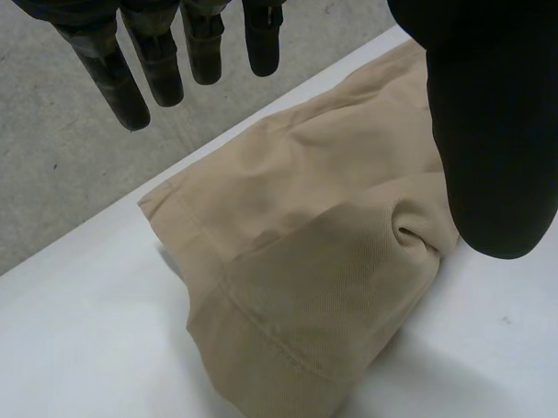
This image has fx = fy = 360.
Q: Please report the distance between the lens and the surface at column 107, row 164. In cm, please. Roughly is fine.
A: 61 cm
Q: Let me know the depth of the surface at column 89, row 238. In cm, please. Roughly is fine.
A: 53 cm
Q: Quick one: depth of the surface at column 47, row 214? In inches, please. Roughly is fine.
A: 23 in
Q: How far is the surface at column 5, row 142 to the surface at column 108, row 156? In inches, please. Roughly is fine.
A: 6 in
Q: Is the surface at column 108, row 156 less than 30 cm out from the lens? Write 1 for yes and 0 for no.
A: 0
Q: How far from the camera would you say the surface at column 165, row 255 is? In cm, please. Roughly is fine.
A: 42 cm
